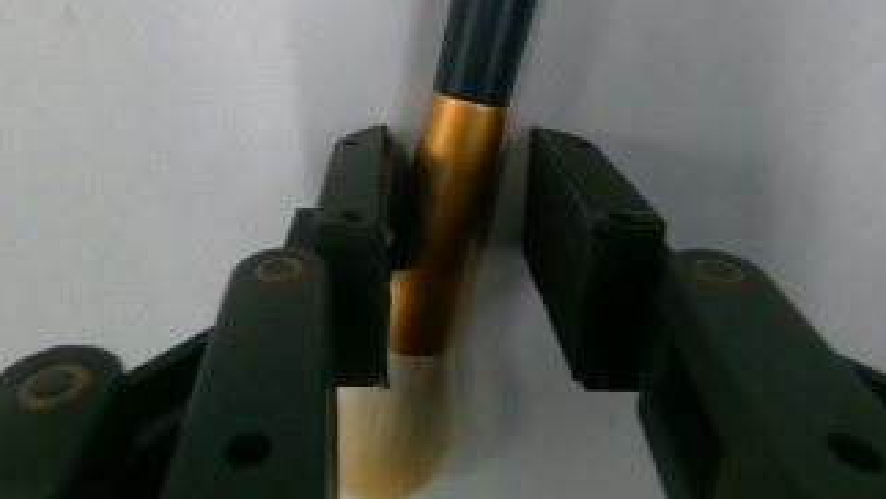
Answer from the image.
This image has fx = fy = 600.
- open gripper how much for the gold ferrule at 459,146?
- 0.5 inches
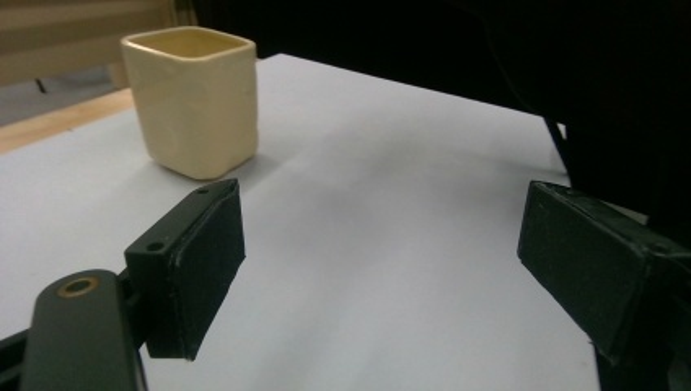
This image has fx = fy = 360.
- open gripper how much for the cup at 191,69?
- 3.9 inches
